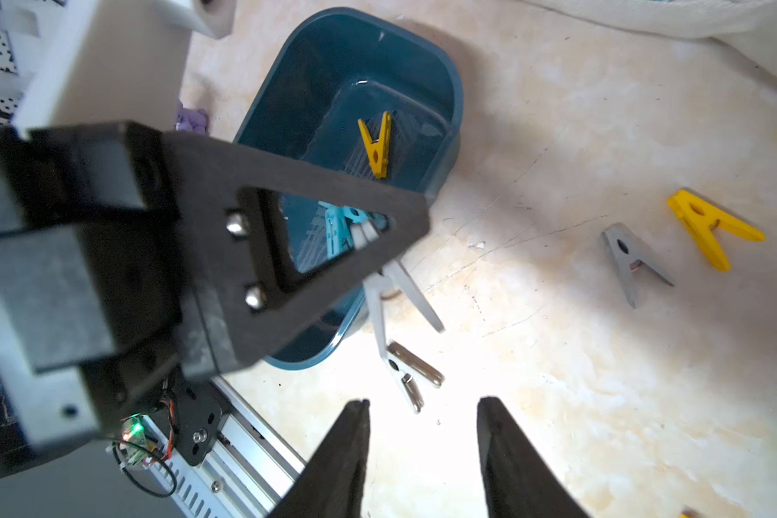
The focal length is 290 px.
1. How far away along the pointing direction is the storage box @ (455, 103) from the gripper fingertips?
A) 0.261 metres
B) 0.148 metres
B
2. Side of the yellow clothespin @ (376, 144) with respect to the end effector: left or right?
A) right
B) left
B
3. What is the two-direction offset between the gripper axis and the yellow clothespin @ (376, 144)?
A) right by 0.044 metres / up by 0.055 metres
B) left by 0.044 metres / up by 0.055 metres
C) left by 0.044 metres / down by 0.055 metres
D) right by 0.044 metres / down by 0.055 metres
B
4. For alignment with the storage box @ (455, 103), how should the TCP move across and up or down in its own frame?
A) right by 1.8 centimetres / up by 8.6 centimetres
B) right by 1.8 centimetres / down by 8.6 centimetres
A
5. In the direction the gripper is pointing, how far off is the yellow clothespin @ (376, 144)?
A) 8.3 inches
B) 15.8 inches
A
